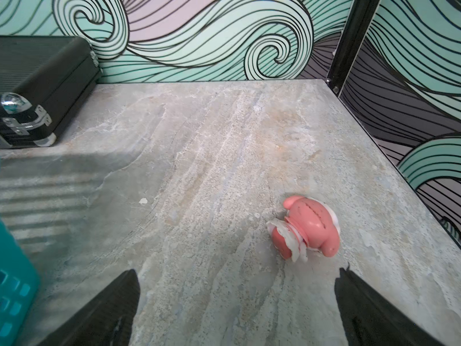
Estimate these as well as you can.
Query: In the wrist image, what vertical offset does the black case at pixel x=26, y=80 have from the end effector's pointing axis in centimeters?
Result: up: 7.6 cm
Query: Looking at this frame, how far are the fingertips from the small pink toy in centimeters?
Result: 10.2 cm
Query: Estimate how much forward motion is left before the fingertips draw even with the black case at pixel x=26, y=80. Use centimeters.
Result: 18.5 cm
